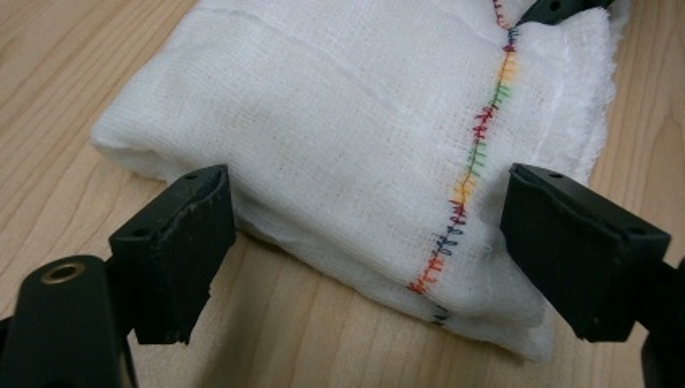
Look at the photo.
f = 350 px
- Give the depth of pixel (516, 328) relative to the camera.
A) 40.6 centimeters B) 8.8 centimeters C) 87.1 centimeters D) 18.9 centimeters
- B)
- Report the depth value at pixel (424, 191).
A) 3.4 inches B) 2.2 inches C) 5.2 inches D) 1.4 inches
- A)
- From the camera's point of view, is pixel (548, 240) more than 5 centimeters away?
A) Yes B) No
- A)
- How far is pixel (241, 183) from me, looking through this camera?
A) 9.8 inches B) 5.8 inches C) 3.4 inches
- C)
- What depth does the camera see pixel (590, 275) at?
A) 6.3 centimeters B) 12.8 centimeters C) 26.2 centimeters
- A)
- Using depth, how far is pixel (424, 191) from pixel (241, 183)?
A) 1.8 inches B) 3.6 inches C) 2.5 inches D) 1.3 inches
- A)
